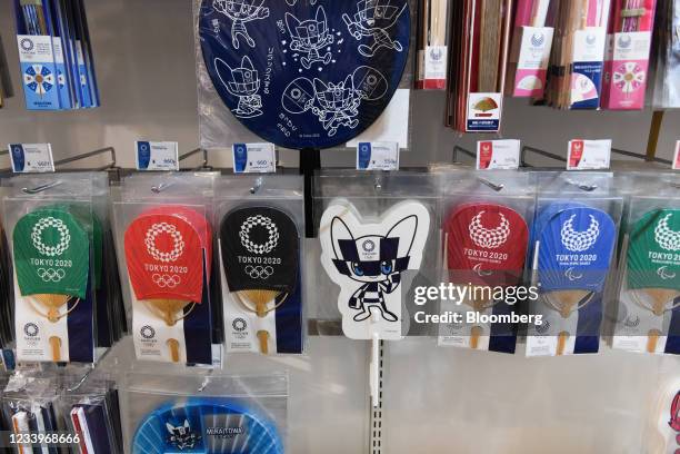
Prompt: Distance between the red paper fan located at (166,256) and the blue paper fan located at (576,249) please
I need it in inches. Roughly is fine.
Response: Roughly 19 in in a straight line.

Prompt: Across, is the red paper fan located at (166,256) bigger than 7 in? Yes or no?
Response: No.

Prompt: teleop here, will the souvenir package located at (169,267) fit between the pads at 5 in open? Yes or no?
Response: Yes.

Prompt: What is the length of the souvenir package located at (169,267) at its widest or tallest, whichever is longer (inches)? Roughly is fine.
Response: About 9 in.

